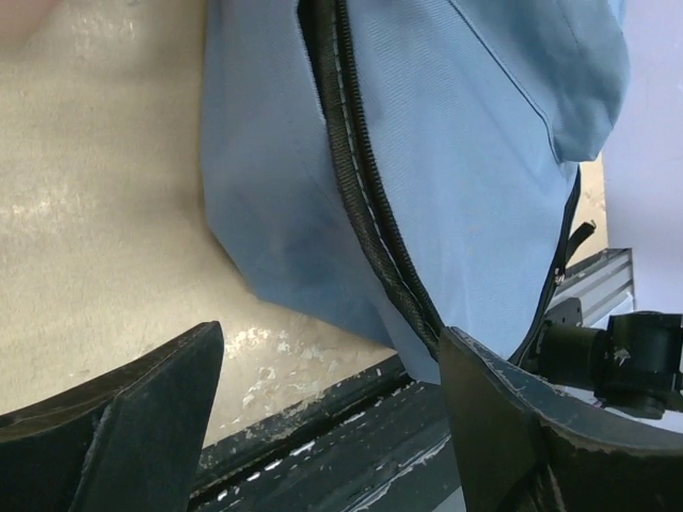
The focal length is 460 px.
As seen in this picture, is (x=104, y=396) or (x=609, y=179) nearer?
(x=104, y=396)

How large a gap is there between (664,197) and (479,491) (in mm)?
681

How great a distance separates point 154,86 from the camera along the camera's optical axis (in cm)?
24.0

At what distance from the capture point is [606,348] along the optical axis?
1.373 ft

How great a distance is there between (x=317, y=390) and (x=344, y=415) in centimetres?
3.2

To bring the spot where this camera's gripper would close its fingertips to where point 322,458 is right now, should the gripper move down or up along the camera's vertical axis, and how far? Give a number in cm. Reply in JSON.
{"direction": "down", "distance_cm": 11.1}

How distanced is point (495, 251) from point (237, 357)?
0.169 m

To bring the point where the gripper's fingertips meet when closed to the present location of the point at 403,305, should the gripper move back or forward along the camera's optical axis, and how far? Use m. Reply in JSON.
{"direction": "forward", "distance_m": 0.048}

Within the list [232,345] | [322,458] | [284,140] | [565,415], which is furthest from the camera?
[322,458]

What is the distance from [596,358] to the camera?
1.391 feet

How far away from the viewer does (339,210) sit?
0.201 meters

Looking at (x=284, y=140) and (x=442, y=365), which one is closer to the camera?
(x=442, y=365)

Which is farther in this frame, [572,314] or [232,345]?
[572,314]

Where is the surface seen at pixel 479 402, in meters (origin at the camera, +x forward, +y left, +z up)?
(0.100, -0.030, -0.032)

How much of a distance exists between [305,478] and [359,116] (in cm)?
23.5

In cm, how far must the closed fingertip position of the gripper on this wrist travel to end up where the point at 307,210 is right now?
8.1

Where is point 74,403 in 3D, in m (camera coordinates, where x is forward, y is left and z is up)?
(0.083, 0.048, -0.027)

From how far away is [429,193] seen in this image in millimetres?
219

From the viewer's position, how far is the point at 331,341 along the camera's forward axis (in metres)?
0.317

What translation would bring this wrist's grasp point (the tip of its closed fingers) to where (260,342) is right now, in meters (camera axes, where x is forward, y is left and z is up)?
(0.134, 0.046, -0.028)

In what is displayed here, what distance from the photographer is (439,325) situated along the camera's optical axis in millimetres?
204

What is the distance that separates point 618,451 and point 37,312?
0.759 ft

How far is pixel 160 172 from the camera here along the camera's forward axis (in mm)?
243

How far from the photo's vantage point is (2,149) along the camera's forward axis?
0.200 meters

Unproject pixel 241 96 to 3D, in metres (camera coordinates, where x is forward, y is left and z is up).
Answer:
(0.216, 0.047, 0.075)

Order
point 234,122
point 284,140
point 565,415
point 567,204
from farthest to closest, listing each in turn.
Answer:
1. point 567,204
2. point 234,122
3. point 284,140
4. point 565,415

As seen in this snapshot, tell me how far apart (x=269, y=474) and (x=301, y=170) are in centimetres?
19.3
